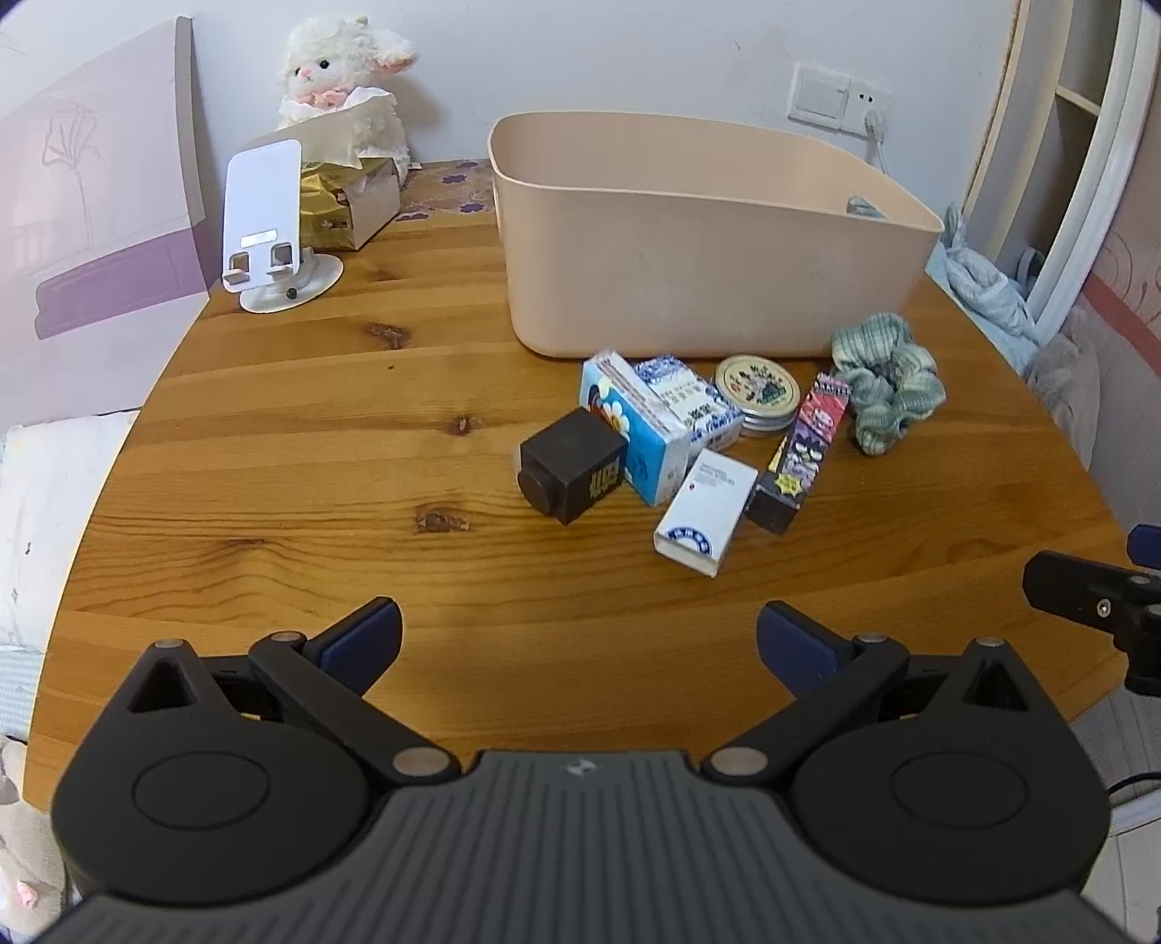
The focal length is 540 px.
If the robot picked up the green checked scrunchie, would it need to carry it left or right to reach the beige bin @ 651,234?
Left

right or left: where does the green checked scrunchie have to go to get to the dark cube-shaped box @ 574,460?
Left

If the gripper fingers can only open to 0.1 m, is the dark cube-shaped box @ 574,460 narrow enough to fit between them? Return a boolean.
True

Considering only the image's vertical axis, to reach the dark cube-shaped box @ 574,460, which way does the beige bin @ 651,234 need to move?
Down

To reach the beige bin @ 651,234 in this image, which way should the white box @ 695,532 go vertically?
Up

